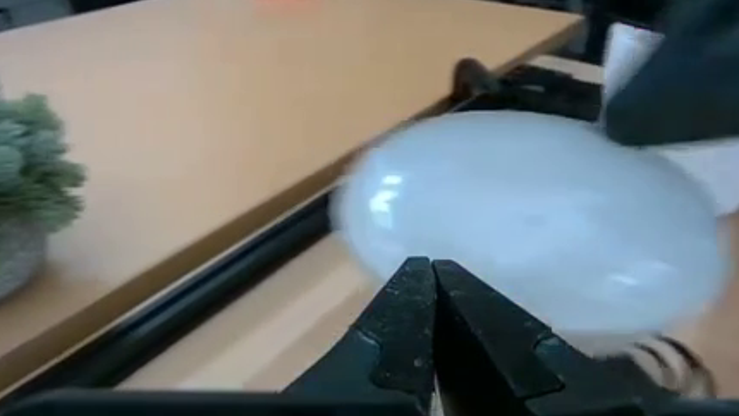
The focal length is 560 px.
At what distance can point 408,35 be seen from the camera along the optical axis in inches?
32.20

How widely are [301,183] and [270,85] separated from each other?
23.3 centimetres

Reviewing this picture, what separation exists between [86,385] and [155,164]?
266mm

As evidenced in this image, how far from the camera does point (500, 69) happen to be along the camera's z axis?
2.318ft

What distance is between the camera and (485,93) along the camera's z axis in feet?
1.866

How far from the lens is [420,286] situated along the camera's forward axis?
9.1cm

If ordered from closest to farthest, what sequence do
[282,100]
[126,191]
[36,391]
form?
[36,391] → [126,191] → [282,100]

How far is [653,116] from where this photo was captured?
13.8 cm

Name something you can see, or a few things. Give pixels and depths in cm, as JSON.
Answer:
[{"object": "white globe", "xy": [531, 219], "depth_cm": 14.0}]

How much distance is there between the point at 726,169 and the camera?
1.258 feet

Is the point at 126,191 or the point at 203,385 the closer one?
the point at 203,385

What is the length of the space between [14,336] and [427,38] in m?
0.642

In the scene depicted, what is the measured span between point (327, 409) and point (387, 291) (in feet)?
0.180

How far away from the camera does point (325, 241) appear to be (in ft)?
1.289

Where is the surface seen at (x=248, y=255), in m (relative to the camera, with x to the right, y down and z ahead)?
(-0.078, 0.030, 0.357)

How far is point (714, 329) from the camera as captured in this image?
0.320m

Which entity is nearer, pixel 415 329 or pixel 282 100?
pixel 415 329

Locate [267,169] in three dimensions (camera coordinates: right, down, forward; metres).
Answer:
(-0.090, -0.034, 0.490)
